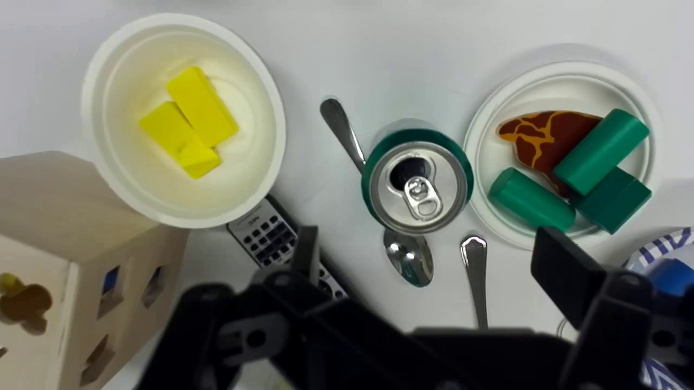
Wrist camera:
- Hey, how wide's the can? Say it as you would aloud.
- Seven centimetres
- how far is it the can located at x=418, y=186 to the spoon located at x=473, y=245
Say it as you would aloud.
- Thirteen centimetres
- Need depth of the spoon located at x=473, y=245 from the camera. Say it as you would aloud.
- Thirty-four centimetres
